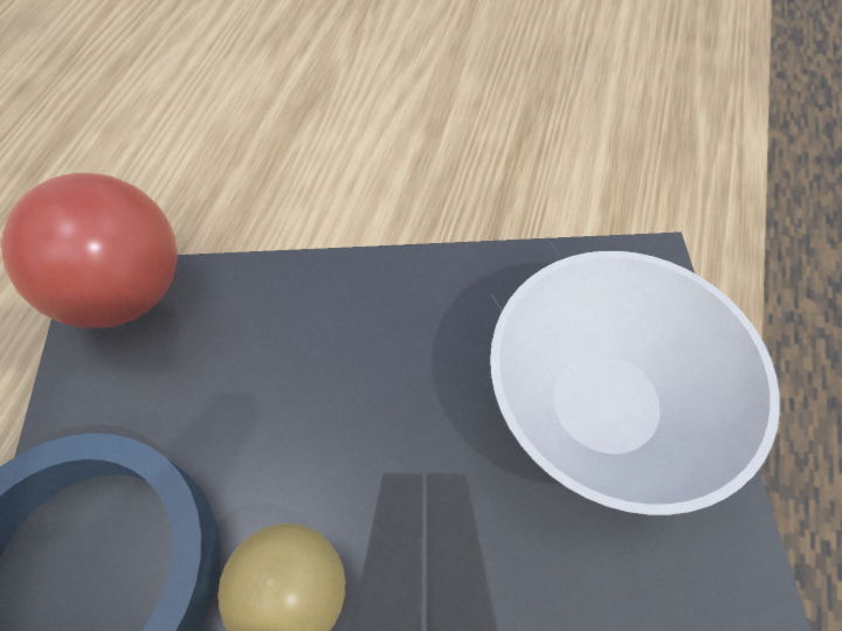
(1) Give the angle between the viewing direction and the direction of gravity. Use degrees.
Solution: Approx. 29°
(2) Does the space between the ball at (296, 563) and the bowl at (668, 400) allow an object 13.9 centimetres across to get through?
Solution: No
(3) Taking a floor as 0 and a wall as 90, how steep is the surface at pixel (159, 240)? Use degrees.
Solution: Approx. 75°
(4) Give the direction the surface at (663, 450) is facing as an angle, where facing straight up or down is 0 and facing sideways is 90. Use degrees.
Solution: Approx. 49°
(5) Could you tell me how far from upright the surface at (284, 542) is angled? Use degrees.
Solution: Approx. 52°
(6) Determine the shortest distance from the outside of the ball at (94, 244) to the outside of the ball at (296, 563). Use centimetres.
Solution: Approx. 10.9 centimetres
